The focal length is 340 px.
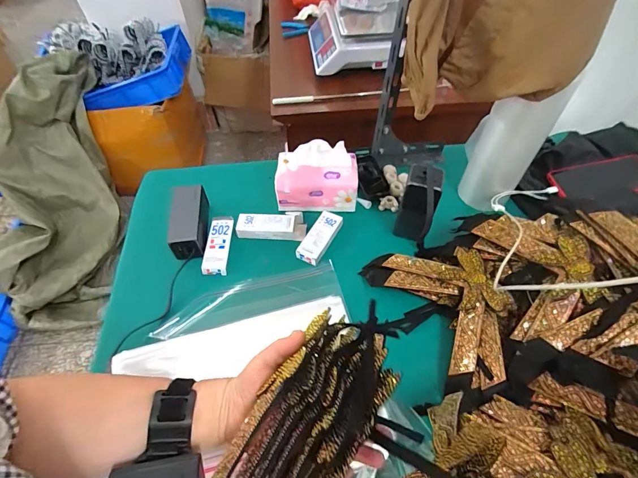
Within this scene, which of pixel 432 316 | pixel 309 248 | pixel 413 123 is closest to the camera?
pixel 432 316

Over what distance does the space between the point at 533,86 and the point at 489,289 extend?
25.9 cm

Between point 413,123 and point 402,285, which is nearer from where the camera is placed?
point 402,285

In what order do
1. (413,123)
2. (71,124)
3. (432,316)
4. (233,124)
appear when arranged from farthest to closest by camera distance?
(233,124) > (71,124) > (413,123) > (432,316)

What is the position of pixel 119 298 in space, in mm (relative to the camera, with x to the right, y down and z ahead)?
(-335, 99, 577)

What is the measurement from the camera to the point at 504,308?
46.5 cm

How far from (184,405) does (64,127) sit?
1.471m

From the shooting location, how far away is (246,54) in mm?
1677

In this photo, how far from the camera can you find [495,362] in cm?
44.0

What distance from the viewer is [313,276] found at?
55.7 centimetres

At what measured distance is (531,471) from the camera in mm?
364

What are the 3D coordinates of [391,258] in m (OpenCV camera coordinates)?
(0.114, 0.031, 0.541)

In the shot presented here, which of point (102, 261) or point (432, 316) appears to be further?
point (102, 261)

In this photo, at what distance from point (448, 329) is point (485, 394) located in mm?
95

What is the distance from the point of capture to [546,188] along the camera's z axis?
0.605 m

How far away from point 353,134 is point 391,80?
38.2 centimetres

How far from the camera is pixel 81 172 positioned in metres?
1.414

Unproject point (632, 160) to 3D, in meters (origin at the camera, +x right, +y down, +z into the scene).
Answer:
(0.550, -0.138, 0.603)

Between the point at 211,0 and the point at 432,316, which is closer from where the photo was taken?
the point at 432,316

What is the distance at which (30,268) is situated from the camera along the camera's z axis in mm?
1238

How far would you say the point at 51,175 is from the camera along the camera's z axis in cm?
137.2

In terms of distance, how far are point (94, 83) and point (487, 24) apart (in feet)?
5.421

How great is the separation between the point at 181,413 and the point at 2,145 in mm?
1524
